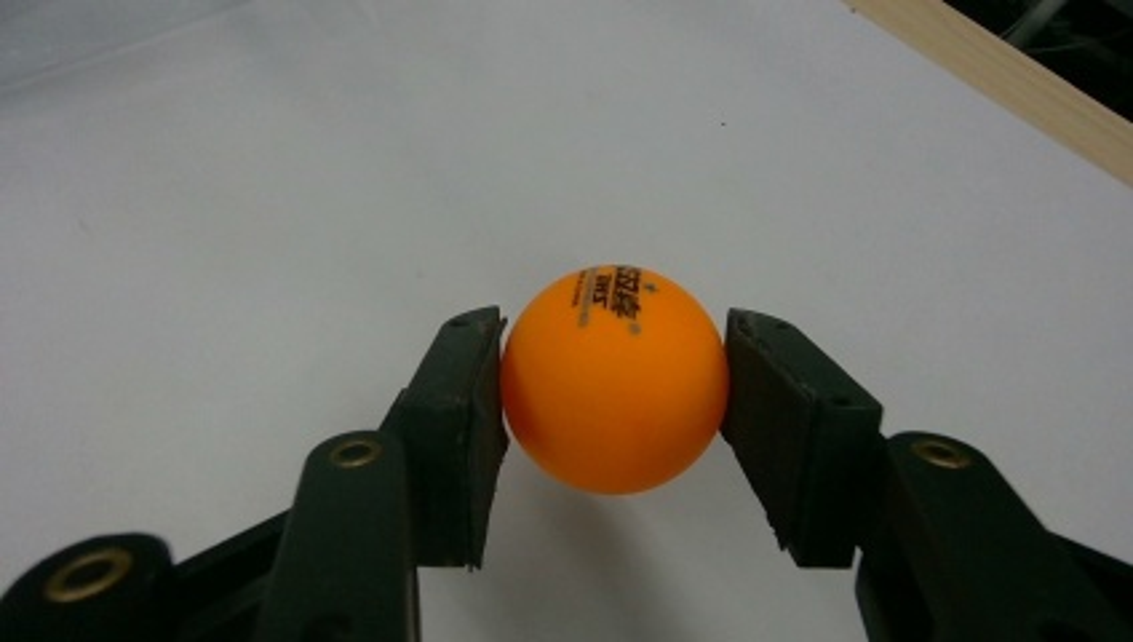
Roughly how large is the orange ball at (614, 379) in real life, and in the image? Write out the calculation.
Real size ≈ 3.3 cm
Edge pixels: (534, 460), (693, 301)
Size in pixels = √((693 - 534)² + (460 - 301)²) = 225 px
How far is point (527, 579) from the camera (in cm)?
13.0
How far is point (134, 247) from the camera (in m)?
0.155
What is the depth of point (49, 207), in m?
0.157
